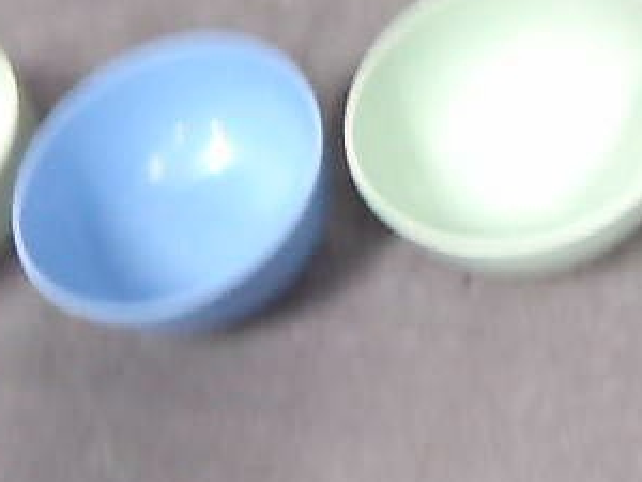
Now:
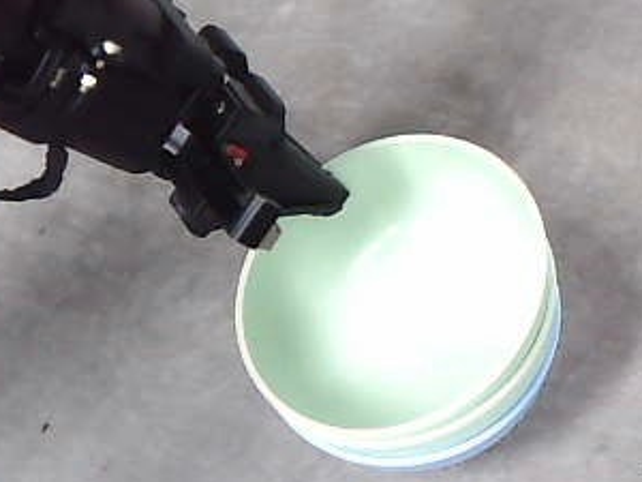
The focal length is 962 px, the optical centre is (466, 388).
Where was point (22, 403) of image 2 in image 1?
out of view
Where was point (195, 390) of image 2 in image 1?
out of view
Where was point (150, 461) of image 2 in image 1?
out of view
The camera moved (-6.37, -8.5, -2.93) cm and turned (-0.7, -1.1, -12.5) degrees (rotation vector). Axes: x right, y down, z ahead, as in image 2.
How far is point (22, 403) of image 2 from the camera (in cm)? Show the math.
In image 1: out of view, so can't triangulate
Depth ~ 49.2 cm
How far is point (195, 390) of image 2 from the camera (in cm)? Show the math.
In image 1: out of view, so can't triangulate
Depth ~ 48.1 cm
